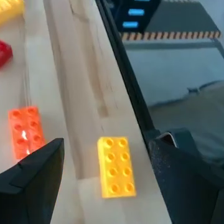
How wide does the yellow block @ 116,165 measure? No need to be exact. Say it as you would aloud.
thirty-five millimetres
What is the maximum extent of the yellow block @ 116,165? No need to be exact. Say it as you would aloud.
sixty-three millimetres
